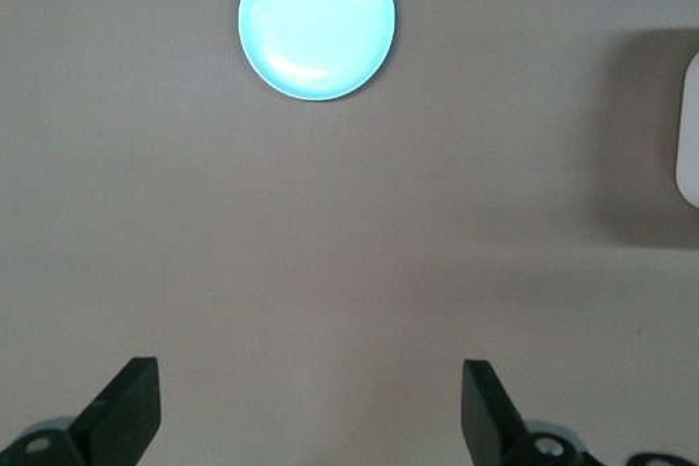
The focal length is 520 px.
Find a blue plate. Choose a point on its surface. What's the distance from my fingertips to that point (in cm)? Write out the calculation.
Where the fingertips would meet: at (310, 388), depth ≈ 16.4 cm
Blue plate: at (316, 12), depth ≈ 61.1 cm
Ahead = object depth − fingertip depth = 61.1 − 16.4 = 44.7 cm
Right of the fingertips ≈ -2.1 cm
Down from the fingertips ≈ -27.8 cm
Distance = √(ahead² + right² + down²) = √(44.7² + (-2.1)² + (-27.8)²) = 52.7 cm
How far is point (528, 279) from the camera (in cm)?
63.8
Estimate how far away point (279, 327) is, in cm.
67.2
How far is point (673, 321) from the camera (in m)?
0.631
